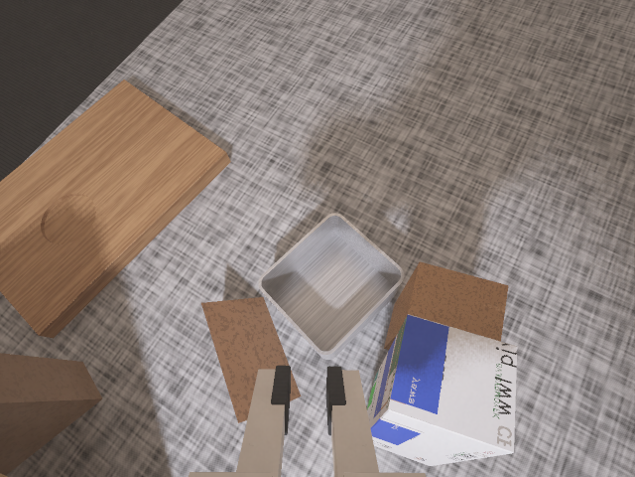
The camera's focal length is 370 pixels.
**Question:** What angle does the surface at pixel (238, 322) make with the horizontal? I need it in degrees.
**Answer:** 52°

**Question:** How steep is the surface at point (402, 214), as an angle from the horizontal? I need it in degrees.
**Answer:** 0°

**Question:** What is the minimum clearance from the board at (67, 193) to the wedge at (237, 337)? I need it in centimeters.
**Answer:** 9.7 centimeters

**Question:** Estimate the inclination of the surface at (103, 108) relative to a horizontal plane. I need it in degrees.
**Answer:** 0°

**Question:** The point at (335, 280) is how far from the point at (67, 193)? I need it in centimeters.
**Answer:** 25.6 centimeters

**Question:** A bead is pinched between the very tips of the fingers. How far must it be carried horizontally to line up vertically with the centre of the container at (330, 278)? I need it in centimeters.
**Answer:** 7.0 centimeters

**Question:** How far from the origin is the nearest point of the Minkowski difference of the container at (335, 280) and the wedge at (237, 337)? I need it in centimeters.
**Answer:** 0.4 centimeters

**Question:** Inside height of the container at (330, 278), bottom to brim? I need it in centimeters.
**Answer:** 4.1 centimeters

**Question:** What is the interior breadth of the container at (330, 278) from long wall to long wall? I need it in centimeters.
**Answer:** 7.0 centimeters

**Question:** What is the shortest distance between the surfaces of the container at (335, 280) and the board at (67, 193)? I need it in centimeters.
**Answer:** 11.6 centimeters

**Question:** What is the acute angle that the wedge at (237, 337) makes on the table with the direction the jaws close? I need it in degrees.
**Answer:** 66°

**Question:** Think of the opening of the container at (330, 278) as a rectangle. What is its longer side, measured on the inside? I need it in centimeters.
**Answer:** 7.8 centimeters

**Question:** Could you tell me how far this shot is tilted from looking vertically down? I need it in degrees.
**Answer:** 22°

